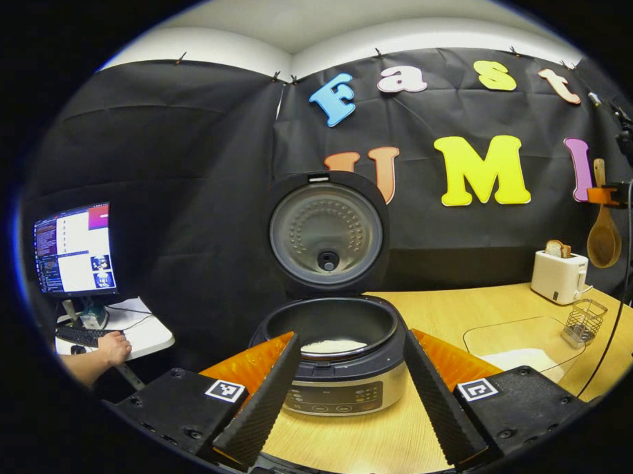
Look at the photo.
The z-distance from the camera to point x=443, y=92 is 56.5 cm.
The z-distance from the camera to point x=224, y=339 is 83.8 cm.
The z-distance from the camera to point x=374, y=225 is 34.5 cm.
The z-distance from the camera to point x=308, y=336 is 33.0 cm.
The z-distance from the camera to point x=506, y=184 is 49.9 cm.
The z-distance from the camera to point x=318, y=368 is 18.4 cm.
